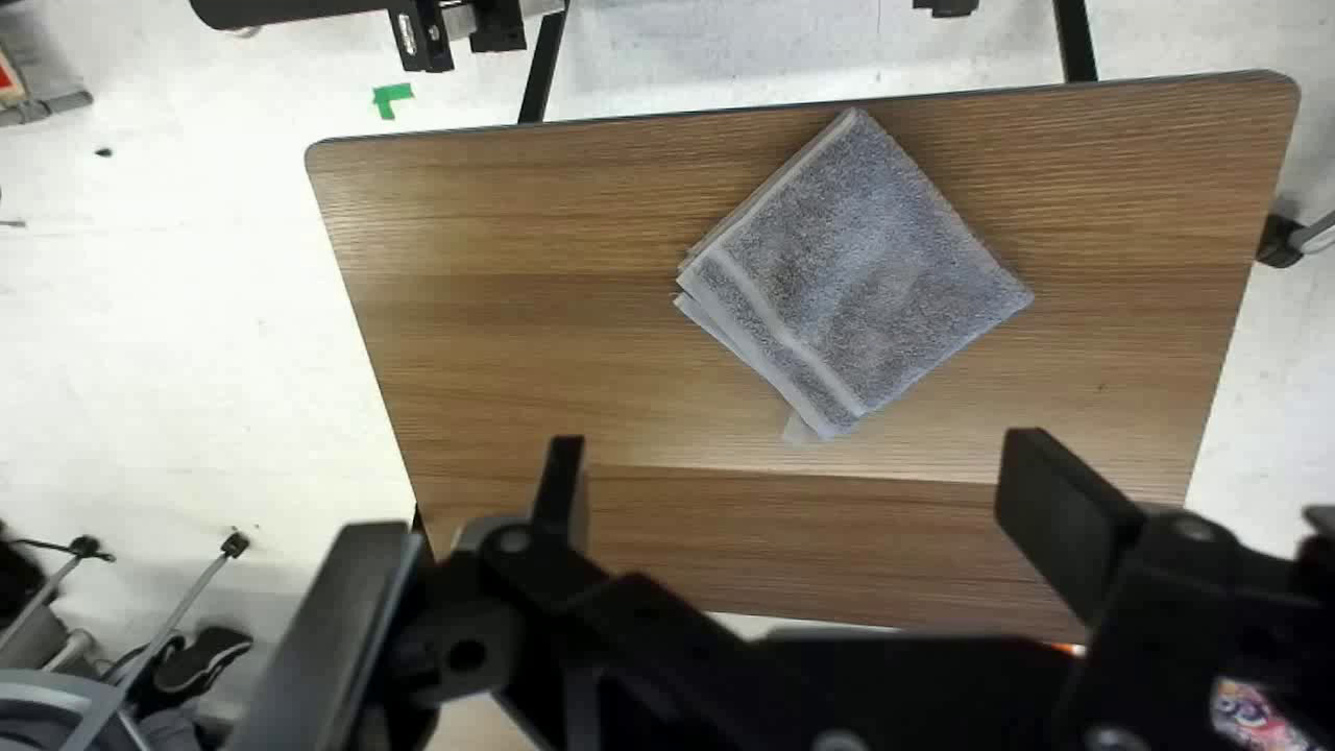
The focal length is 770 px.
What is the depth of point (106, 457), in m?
1.949
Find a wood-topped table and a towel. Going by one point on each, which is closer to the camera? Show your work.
Wood-topped table: at (501, 343), depth ~ 62.1 cm
Towel: at (877, 272), depth ~ 49.1 cm
Depths: 49.1 < 62.1
Answer: towel
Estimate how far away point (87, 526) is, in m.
2.135
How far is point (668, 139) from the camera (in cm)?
50.3
